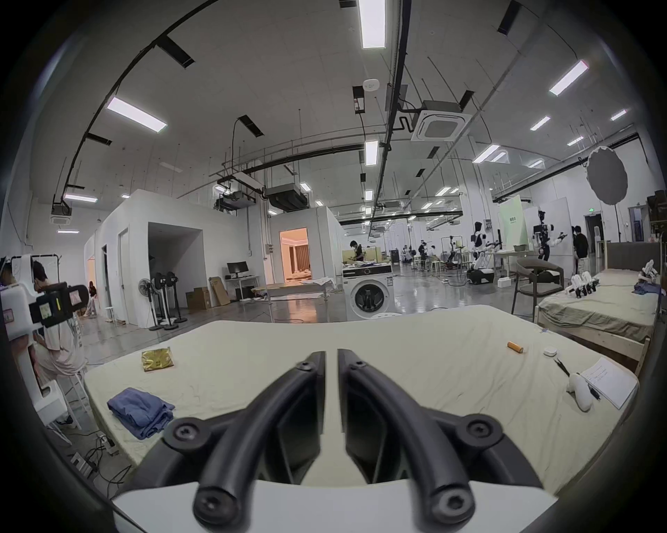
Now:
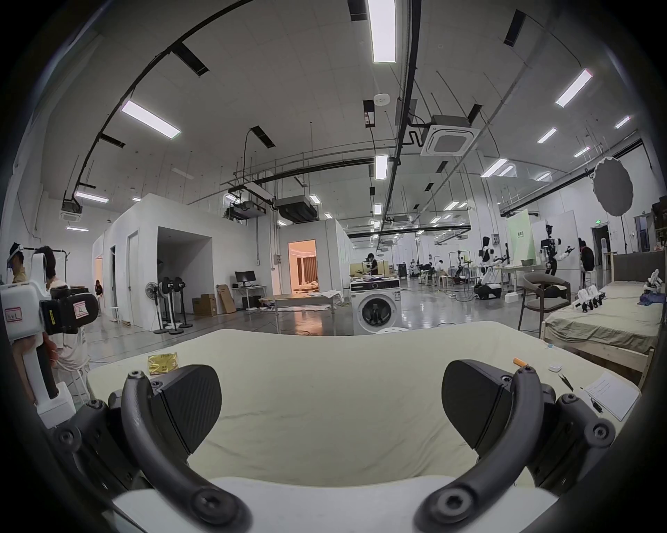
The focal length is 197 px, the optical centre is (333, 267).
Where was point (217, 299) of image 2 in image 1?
[210, 292]
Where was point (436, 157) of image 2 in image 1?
[427, 143]
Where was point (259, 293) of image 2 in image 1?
[252, 283]
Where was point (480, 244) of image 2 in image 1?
[472, 229]
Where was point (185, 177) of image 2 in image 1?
[173, 170]
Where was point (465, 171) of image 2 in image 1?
[456, 156]
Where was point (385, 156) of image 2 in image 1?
[375, 142]
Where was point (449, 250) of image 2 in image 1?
[441, 235]
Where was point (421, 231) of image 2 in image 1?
[413, 217]
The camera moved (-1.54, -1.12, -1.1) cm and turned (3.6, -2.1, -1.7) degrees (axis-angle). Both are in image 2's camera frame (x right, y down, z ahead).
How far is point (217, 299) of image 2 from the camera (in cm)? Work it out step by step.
Match in image 1: (210, 292)
Lens distortion: too large to triangulate
Depth by eye ≈ 527.5 cm
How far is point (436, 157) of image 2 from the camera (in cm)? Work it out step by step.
Match in image 1: (427, 143)
Lens distortion: too large to triangulate
Depth by eye ≈ 663.3 cm
